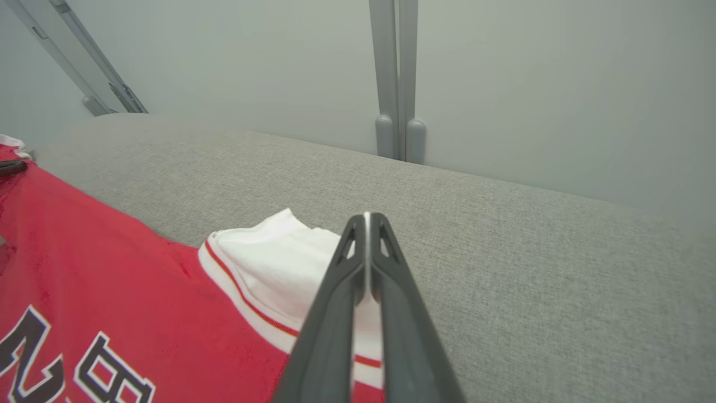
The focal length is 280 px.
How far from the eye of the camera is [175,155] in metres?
0.328

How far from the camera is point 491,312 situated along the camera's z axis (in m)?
0.172

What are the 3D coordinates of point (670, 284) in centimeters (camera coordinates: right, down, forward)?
(20.7, 5.6, 17.4)

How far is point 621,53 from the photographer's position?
13.08 inches

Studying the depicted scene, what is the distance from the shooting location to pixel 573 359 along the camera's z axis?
0.492ft

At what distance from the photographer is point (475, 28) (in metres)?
0.384

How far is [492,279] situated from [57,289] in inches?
12.91

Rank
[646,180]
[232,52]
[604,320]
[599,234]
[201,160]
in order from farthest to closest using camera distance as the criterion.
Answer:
1. [232,52]
2. [646,180]
3. [201,160]
4. [599,234]
5. [604,320]

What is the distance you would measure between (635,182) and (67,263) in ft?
2.381

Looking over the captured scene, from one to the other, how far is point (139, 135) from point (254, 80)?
1.076 feet

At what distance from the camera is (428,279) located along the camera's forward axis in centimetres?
19.0

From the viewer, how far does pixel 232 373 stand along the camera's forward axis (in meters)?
0.160

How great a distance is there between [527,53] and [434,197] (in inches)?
11.51

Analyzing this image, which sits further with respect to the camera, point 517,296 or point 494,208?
point 494,208

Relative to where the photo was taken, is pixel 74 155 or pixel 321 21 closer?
pixel 74 155

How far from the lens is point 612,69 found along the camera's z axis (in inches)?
13.65

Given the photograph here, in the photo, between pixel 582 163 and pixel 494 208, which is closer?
pixel 494 208

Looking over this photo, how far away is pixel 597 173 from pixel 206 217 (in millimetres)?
573

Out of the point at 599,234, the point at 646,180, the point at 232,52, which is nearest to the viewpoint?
the point at 599,234

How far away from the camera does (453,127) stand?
0.508 meters

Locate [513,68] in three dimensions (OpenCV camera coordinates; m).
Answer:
(0.227, -0.191, 0.399)

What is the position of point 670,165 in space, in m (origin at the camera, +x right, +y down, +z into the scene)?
(0.465, -0.051, 0.392)

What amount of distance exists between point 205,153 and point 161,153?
0.193 feet
